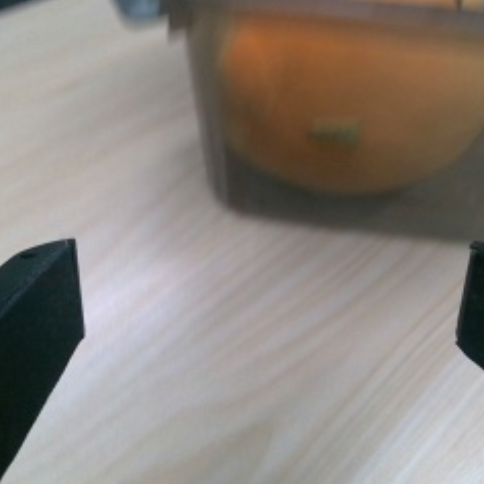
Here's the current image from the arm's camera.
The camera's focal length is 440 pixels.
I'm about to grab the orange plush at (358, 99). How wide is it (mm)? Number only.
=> 99
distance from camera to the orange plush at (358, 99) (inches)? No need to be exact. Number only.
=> 6
